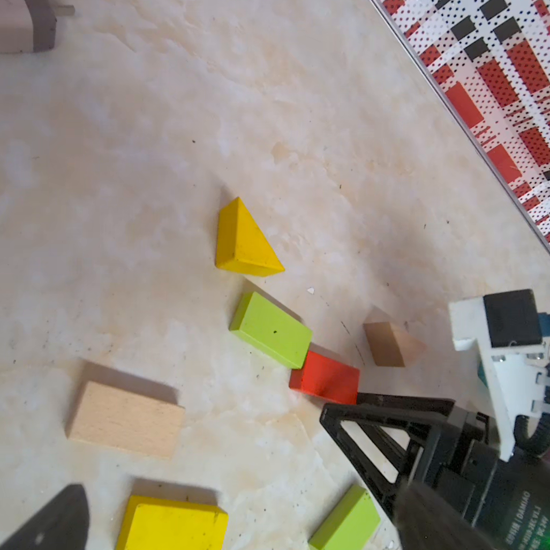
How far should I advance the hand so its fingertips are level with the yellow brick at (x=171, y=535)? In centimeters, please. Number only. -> 6.5
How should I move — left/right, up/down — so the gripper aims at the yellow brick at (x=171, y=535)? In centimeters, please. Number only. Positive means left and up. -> (4.1, -11.7)
